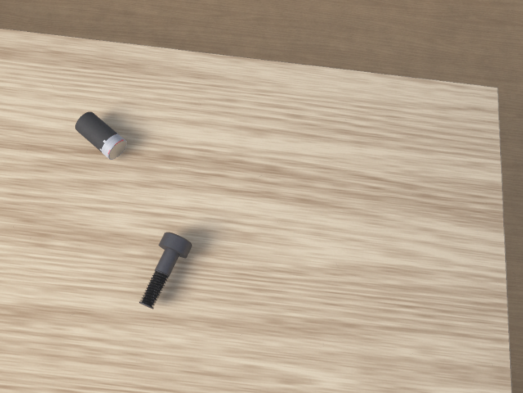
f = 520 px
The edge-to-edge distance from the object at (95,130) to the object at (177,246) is 4 in.
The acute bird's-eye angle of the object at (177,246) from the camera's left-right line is 67 degrees.
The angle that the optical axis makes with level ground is 71 degrees.
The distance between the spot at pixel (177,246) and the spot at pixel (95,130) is 6 in.
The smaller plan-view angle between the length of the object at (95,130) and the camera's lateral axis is 41 degrees.
